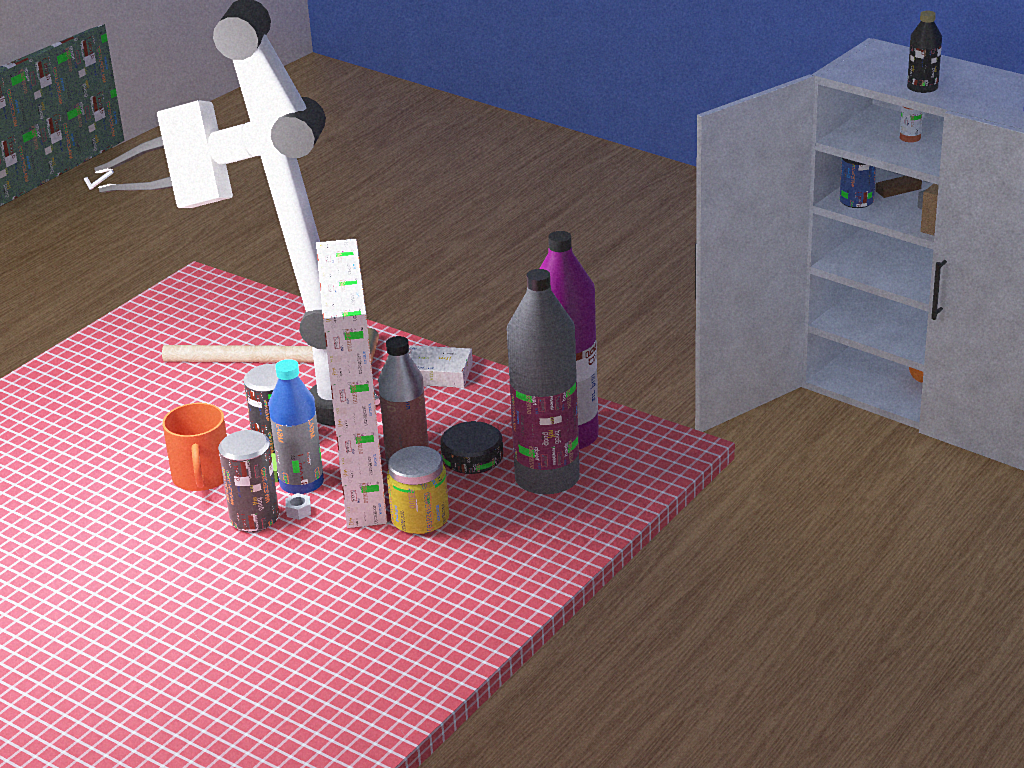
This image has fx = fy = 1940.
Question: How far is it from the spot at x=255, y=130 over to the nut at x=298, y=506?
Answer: approximately 0.50 m

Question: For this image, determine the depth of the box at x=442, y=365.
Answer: approximately 2.82 m

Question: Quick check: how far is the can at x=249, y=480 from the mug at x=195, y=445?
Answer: approximately 0.13 m

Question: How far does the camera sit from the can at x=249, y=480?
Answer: approximately 2.50 m

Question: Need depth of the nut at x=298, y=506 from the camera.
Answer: approximately 2.56 m

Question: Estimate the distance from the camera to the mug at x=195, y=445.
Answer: approximately 2.58 m

